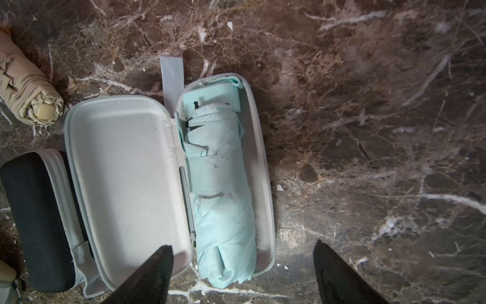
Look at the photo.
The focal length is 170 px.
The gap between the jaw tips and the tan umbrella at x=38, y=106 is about thirty centimetres.
